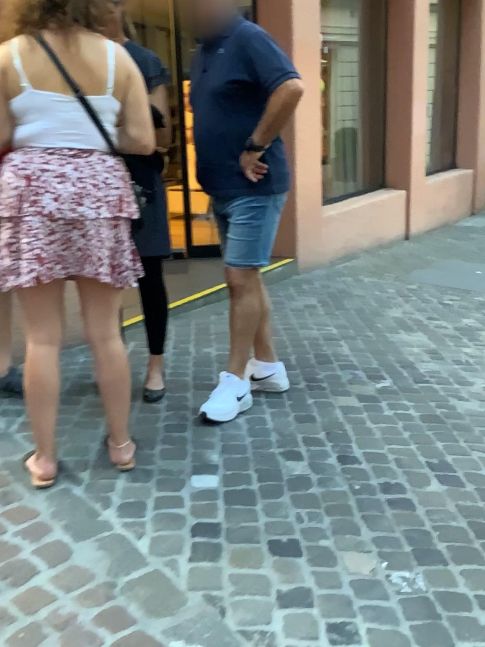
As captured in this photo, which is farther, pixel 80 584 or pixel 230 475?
pixel 230 475

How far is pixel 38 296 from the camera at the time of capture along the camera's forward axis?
2244mm

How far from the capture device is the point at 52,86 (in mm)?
2113

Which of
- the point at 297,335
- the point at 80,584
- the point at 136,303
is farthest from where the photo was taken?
the point at 297,335

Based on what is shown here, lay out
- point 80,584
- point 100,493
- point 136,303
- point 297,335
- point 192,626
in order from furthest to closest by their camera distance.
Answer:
point 297,335 > point 136,303 > point 100,493 > point 80,584 > point 192,626

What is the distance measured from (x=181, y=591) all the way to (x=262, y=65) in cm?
183

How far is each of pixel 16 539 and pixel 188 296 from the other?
2879 mm

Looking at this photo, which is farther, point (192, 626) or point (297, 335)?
point (297, 335)

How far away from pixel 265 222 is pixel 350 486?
1061 millimetres

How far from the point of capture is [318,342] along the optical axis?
158 inches

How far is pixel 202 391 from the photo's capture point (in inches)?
127

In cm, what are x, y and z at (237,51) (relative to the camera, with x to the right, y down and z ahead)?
(-2, -101, 273)

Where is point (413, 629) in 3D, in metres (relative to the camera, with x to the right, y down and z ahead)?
(0.39, 0.69, 1.73)

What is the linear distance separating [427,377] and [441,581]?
171 cm

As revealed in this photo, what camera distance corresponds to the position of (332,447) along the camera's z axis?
2.71 m

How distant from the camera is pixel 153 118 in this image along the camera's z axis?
9.49 feet

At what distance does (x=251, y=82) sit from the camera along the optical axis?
2752 millimetres

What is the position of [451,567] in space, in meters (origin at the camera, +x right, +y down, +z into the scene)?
(0.55, 0.63, 1.99)

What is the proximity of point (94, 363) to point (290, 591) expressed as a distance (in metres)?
0.91

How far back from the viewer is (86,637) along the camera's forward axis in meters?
1.70

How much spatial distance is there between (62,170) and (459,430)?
1.79 metres

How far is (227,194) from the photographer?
2840 mm
